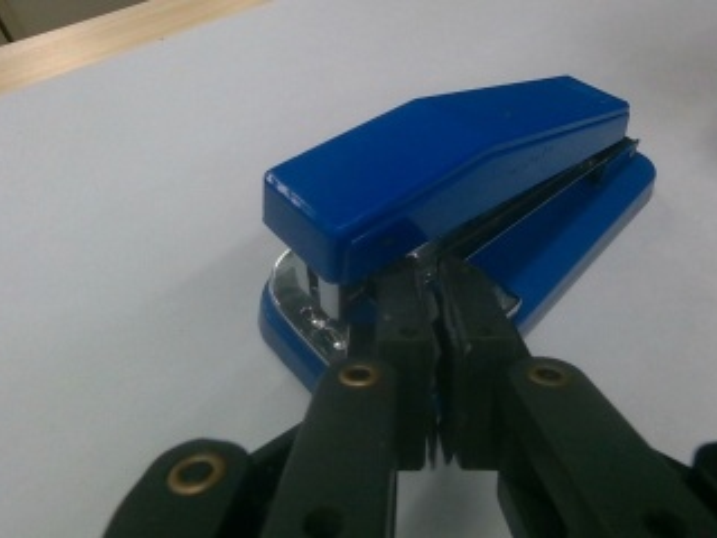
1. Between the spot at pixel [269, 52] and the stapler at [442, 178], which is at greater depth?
I'd go with the spot at pixel [269, 52].
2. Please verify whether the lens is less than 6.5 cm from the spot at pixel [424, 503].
Nope
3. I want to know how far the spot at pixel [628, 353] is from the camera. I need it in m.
0.126 m, roughly.
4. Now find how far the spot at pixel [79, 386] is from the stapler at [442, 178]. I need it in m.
Roughly 0.106 m.
